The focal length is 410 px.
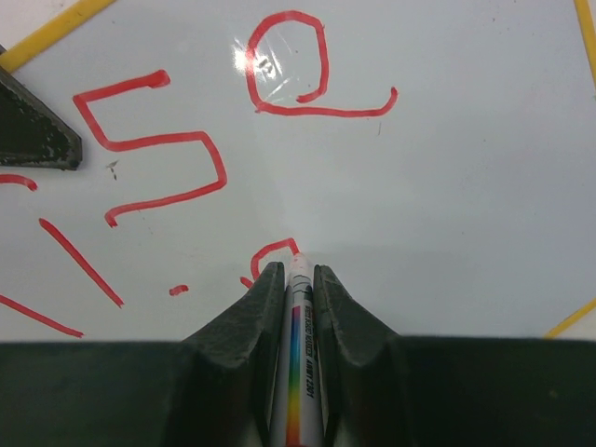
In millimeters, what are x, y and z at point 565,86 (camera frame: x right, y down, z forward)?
(126, -65, 186)

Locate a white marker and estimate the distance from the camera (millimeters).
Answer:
[298,312], 117 millimeters

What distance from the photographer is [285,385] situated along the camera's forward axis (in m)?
0.091

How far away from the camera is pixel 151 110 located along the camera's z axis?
0.150 metres

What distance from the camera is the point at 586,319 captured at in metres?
0.265

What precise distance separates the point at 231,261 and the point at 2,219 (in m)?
0.087

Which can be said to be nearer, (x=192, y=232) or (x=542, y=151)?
(x=192, y=232)

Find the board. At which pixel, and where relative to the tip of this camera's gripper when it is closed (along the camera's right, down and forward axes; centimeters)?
[473,169], offset (8.3, -4.4, 4.0)

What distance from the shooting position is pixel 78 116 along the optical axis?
14.6cm

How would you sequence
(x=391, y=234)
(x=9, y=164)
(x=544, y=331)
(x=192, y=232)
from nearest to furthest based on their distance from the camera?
(x=9, y=164) < (x=192, y=232) < (x=391, y=234) < (x=544, y=331)

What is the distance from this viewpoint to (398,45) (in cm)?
16.2

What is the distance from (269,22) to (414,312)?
0.505 ft

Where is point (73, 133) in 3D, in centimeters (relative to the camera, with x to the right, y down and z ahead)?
(-8.0, -3.2, 14.5)

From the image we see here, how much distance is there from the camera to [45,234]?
15.7cm

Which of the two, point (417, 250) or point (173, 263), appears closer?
point (173, 263)

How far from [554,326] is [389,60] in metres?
0.192

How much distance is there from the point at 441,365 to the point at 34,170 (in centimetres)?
16.2

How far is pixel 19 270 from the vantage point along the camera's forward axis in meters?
0.159

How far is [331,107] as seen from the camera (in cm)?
16.5
